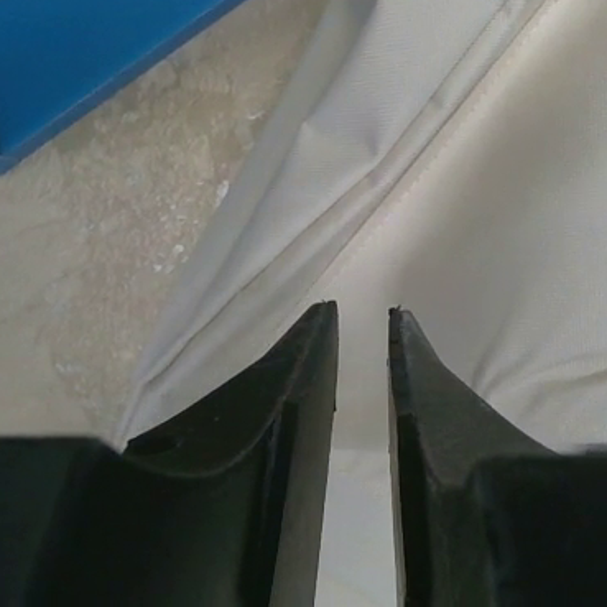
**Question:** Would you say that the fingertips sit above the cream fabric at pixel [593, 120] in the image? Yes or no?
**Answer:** No

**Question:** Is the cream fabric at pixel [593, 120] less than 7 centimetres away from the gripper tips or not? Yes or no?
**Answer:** No

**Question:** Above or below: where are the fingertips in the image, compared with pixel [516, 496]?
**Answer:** Above

